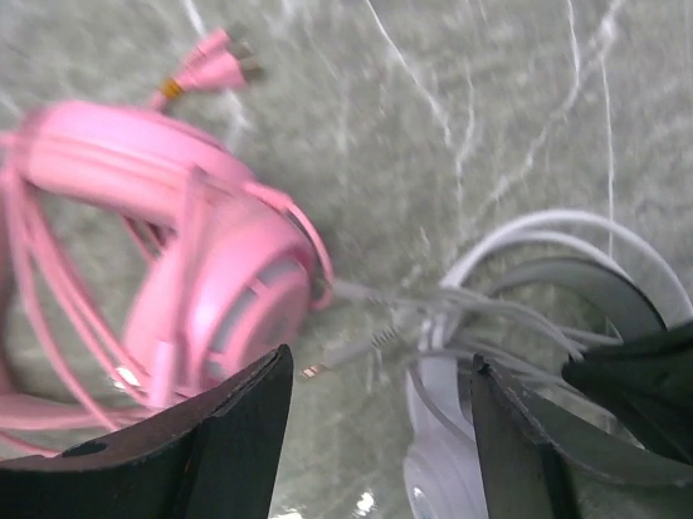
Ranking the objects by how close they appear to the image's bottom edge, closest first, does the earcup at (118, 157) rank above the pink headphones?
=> no
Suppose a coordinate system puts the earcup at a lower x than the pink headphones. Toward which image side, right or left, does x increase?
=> right
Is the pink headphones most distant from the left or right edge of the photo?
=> right
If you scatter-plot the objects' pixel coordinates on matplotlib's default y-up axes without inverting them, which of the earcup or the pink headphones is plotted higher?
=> the pink headphones
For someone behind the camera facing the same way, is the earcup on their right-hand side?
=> no
